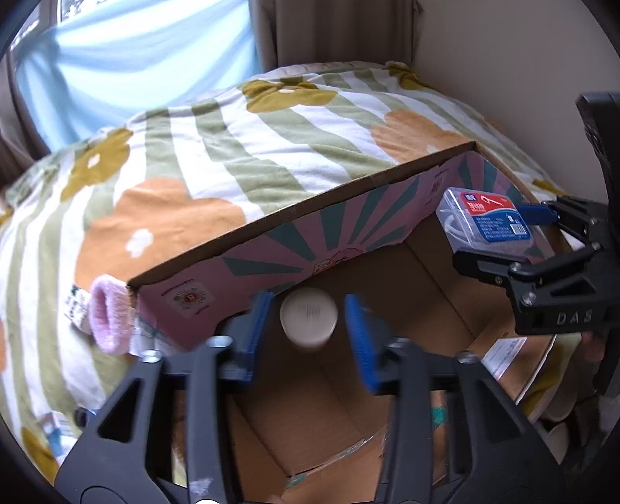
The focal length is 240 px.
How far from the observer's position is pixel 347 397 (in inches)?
6.19

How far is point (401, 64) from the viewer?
0.712 m

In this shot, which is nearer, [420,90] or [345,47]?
[420,90]

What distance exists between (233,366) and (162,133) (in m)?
0.597

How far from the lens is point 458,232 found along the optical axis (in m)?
0.133

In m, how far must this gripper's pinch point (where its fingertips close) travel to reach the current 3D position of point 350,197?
0.069

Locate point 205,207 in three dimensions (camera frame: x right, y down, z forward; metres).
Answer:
(-0.137, -0.038, 0.289)

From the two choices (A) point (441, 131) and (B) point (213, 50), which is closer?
(A) point (441, 131)

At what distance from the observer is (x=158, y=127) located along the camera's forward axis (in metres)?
0.484

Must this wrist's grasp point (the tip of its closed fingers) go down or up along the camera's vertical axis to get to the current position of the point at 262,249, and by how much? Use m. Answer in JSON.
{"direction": "up", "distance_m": 0.027}

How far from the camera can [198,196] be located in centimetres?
30.6

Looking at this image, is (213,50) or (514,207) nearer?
(514,207)

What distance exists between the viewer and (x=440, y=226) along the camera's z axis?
0.241 meters

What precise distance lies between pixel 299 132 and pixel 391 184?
1.069 feet

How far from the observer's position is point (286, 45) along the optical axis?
2.284 ft

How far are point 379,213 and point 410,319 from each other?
10.0 cm

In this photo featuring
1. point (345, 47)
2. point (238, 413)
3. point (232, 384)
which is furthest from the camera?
point (345, 47)

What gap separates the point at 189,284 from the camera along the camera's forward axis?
136mm

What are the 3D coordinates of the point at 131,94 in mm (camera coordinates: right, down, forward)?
(-737, -587, 644)

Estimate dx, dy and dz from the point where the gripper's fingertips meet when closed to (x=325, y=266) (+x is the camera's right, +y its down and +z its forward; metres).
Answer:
(0.013, -0.009, 0.073)

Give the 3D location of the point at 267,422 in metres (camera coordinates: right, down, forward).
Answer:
(-0.034, 0.147, 0.145)

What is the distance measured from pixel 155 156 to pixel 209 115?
0.666 ft

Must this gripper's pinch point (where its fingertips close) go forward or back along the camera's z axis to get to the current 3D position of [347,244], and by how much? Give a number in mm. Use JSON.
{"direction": "forward", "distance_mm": 62}

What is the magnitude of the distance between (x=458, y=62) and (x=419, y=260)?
0.948m

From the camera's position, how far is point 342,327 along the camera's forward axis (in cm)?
19.1

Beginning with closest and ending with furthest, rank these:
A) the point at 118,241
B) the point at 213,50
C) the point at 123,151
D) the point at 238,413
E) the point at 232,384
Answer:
the point at 232,384 < the point at 238,413 < the point at 118,241 < the point at 123,151 < the point at 213,50

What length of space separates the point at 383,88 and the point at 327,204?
0.751 m
